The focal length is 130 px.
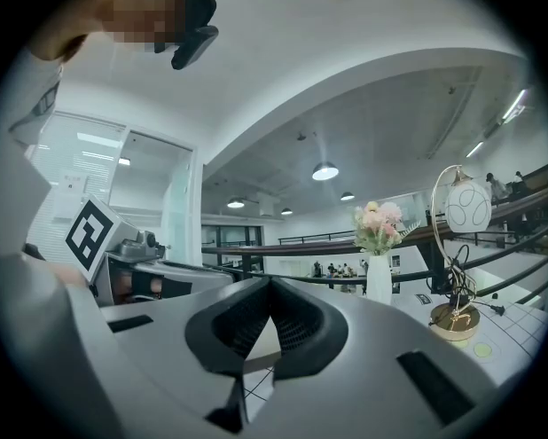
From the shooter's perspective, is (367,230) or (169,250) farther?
(169,250)

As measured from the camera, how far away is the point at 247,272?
45.23 inches

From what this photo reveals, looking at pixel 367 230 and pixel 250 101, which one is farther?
pixel 250 101

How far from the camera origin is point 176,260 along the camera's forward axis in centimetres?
163.4

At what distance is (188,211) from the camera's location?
144.8 centimetres

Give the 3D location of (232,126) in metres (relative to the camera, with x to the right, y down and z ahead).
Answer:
(-0.510, -1.149, 1.408)

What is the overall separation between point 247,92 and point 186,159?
1278mm

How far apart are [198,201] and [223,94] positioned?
192.9 centimetres

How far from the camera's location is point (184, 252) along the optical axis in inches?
55.98

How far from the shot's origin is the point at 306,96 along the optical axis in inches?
33.03

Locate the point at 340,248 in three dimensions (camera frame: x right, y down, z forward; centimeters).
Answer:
(36.0, 16.1, 68.4)

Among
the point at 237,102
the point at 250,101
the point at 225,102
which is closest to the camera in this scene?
the point at 250,101

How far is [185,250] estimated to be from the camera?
4.626 feet

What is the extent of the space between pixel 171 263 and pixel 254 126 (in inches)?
54.99

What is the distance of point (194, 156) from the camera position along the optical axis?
5.144ft

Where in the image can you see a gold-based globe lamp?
[468,207]

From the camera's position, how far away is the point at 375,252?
12.33 inches

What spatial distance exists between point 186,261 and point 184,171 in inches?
48.51
